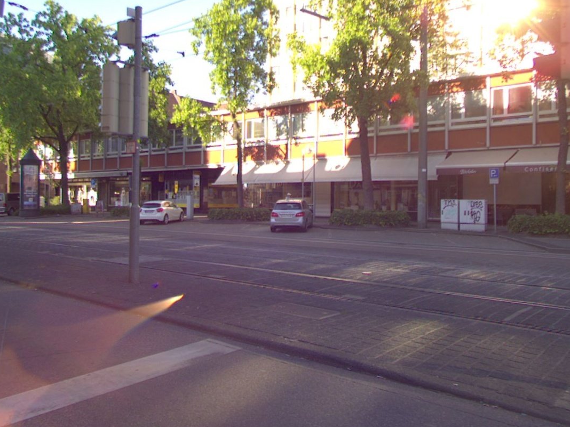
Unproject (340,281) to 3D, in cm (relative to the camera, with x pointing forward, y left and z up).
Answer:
(956, -99, -117)

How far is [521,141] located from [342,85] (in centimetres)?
963

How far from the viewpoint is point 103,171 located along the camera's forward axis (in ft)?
165

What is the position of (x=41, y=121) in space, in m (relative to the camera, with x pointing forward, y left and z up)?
(46.08, 21.54, 7.95)

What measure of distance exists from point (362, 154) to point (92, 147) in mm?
27377

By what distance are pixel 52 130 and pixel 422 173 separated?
3410cm

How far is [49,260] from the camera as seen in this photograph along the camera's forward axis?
1241 cm

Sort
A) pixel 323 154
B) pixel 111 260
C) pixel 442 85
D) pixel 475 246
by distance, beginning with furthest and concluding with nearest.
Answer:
pixel 323 154, pixel 442 85, pixel 475 246, pixel 111 260

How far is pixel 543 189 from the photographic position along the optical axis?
93.0 ft

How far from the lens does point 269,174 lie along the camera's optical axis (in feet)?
124

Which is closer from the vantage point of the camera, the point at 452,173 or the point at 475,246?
the point at 475,246

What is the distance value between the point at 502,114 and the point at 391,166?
26.6 feet

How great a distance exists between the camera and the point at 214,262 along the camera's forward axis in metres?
12.3

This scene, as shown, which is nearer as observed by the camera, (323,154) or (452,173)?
(452,173)

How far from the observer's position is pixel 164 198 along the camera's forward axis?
158 ft

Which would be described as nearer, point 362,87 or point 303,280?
point 303,280

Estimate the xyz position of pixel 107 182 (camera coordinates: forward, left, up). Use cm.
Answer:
(5057, 1706, 295)

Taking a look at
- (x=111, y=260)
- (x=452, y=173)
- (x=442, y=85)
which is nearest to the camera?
(x=111, y=260)

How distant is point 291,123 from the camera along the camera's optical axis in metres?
36.7

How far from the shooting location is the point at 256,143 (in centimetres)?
3897

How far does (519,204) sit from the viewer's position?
95.6 ft

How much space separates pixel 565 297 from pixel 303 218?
17.6 metres

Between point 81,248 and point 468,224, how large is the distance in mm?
16991
